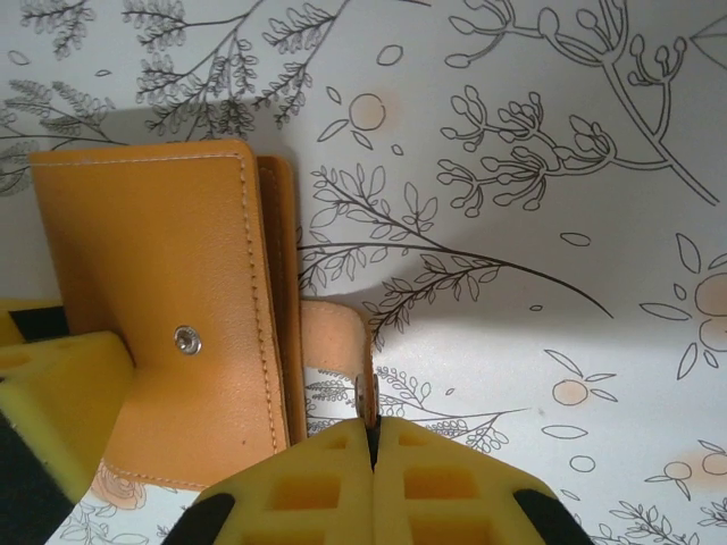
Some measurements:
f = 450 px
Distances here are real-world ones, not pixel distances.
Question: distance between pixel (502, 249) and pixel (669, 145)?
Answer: Approx. 42 mm.

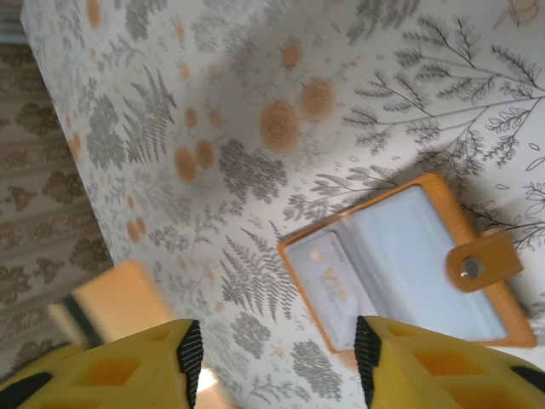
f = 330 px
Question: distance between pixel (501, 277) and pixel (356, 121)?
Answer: Approx. 121 mm.

